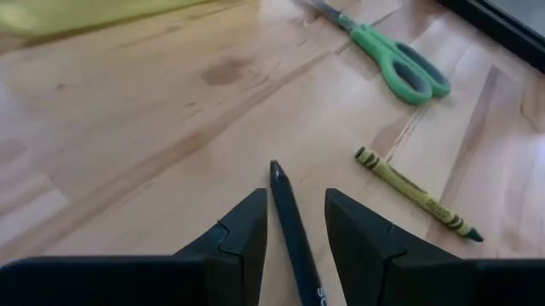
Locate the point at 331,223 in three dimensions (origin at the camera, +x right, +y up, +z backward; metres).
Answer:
(0.020, -0.024, -0.096)

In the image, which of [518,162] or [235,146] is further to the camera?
[518,162]

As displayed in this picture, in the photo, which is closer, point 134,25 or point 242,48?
point 134,25

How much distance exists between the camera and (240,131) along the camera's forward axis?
160mm

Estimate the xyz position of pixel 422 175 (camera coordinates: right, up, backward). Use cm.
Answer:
(10.3, -1.4, -19.0)

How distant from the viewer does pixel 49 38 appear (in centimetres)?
15.1

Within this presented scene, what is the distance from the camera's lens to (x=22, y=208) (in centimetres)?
10.5

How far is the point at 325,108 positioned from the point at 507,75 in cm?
30.7

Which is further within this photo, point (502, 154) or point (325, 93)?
point (502, 154)

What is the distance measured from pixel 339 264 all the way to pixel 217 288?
0.06 metres

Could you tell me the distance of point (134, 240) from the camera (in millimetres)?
112

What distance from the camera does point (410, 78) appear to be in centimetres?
25.2

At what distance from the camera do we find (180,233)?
0.390ft

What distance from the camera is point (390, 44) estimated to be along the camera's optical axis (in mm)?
262

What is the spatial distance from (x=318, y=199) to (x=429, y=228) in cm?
7.4

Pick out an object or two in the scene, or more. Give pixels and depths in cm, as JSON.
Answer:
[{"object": "black pen", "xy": [293, 229], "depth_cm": 13.2}, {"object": "green crayon", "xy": [415, 193], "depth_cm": 17.3}]

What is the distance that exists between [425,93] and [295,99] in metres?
0.13

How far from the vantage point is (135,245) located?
0.364 feet
